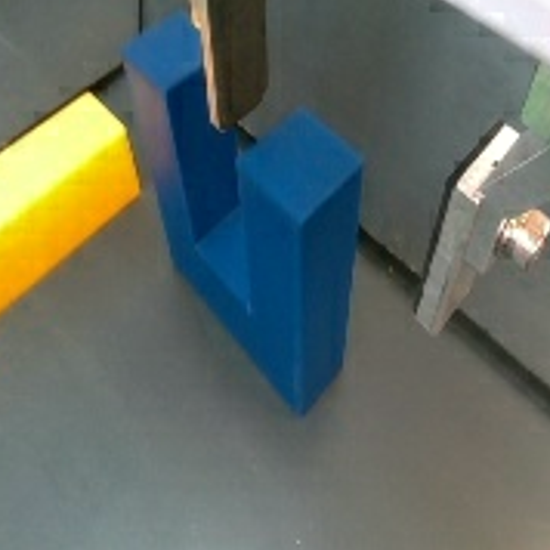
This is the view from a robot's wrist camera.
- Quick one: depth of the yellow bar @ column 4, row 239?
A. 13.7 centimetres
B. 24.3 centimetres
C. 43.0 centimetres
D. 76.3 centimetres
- B
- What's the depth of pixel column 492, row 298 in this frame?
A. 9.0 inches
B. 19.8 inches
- A
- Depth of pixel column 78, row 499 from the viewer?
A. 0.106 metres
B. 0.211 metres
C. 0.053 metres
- B
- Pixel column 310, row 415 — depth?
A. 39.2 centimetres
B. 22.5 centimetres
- B
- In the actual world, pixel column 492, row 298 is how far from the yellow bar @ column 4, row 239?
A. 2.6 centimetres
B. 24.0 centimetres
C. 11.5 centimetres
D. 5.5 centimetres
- B
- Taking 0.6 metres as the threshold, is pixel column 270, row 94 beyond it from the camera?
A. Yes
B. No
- B
